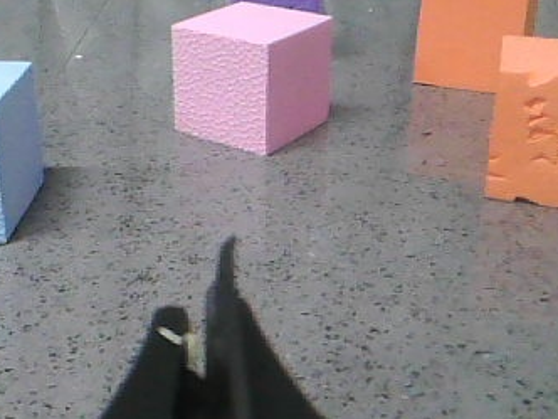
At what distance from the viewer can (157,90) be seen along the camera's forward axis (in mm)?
502

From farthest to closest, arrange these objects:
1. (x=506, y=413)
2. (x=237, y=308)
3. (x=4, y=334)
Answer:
(x=4, y=334), (x=506, y=413), (x=237, y=308)

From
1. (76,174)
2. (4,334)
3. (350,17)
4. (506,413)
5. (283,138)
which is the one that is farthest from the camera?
(350,17)

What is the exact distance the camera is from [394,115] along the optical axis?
0.471m

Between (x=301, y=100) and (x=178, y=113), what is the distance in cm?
6.6

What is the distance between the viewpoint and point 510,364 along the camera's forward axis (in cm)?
27.8

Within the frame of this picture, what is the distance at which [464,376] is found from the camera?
272 mm

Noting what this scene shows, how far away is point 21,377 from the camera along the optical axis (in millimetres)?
260

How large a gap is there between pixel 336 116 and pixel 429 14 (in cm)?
9.1

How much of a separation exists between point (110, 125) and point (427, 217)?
0.184 m

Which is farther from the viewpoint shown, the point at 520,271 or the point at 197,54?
the point at 197,54

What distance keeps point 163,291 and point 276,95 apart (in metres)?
0.140

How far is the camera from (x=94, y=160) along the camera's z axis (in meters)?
0.407

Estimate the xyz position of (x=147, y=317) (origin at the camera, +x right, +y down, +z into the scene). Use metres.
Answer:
(-0.046, 0.038, 0.292)

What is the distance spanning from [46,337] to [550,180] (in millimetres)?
221

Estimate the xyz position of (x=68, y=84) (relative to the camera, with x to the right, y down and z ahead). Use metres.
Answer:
(-0.132, -0.078, 0.506)

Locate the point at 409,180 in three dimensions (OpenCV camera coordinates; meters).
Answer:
(0.060, -0.014, 0.394)

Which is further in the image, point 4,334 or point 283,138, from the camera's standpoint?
point 283,138

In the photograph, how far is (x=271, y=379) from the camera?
3.65 inches

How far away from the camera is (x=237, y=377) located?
0.304 feet

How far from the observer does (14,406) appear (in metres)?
0.249

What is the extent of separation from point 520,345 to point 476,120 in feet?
0.672

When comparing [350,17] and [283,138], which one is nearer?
[283,138]
